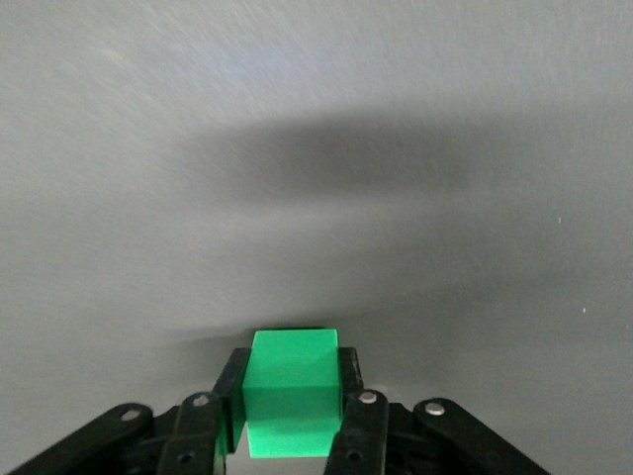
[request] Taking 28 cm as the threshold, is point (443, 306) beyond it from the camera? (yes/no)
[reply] No
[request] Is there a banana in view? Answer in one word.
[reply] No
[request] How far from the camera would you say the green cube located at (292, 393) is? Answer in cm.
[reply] 13.6 cm
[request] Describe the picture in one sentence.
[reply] A black gripper holds a green block between its fingers above a plain grey surface.
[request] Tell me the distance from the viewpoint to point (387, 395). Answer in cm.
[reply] 17.8 cm
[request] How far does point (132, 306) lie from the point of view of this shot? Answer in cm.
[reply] 16.1 cm
